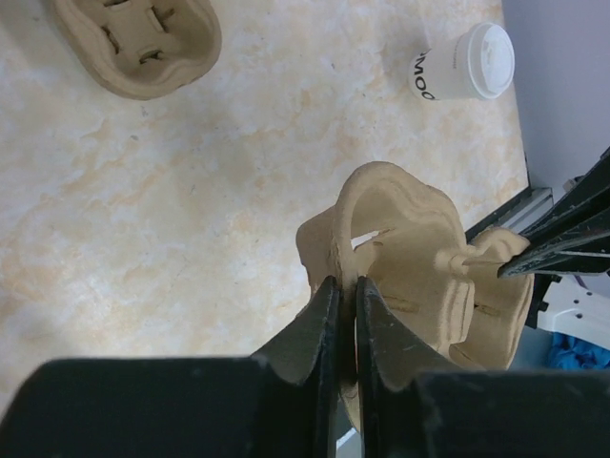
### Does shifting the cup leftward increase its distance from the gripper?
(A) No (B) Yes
(A) No

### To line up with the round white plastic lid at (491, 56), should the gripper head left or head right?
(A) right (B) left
(A) right

